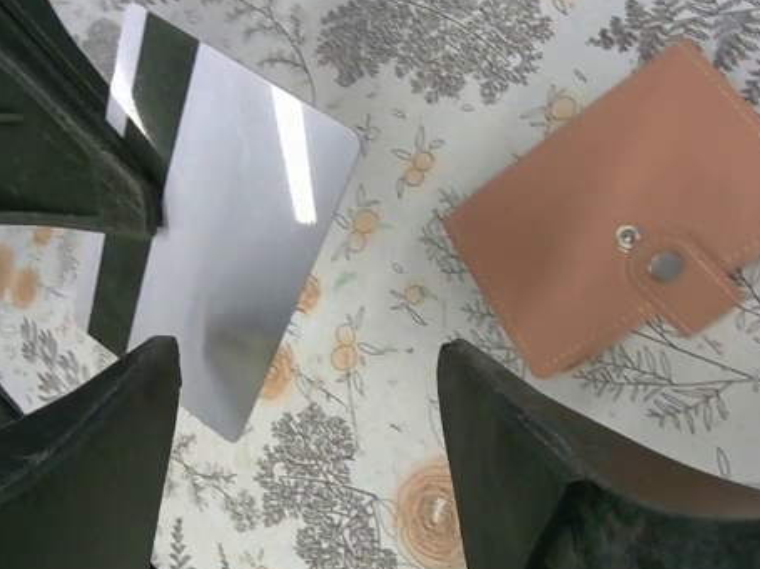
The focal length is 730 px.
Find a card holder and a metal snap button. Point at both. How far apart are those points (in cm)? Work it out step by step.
Card holder: pixel (607, 236), depth ≈ 24.3 cm
Metal snap button: pixel (665, 264), depth ≈ 23.1 cm
Offset across the image ≈ 1.7 cm
Depth offset = 24.3 − 23.1 = 1.2 cm
Straight-line distance = √(offset across the image² + depth offset²) = √(1.7² + 1.2²) = 2.1 cm
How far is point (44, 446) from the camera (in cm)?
8.8
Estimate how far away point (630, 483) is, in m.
0.08
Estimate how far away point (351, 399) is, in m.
0.31
